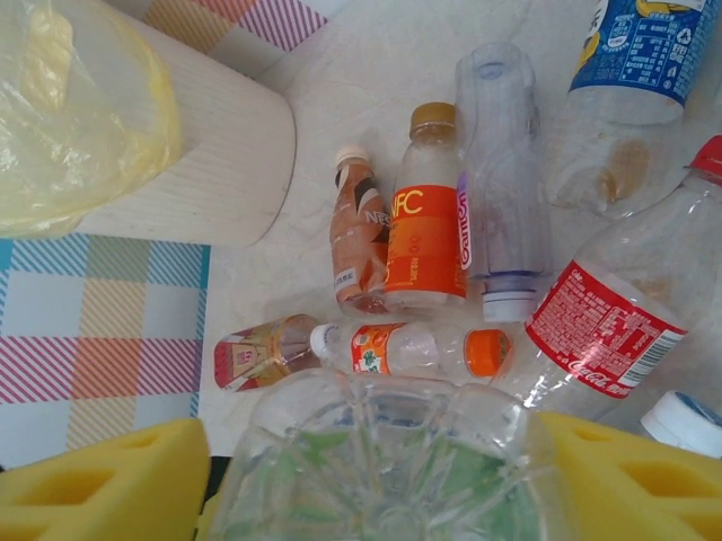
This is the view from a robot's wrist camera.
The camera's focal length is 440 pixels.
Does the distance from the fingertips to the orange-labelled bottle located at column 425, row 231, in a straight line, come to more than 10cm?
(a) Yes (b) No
a
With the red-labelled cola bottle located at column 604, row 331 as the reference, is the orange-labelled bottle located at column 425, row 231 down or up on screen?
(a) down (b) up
b
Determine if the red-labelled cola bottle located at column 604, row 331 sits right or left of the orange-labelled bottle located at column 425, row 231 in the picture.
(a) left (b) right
b
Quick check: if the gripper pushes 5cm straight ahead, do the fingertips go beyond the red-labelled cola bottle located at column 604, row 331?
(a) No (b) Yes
a
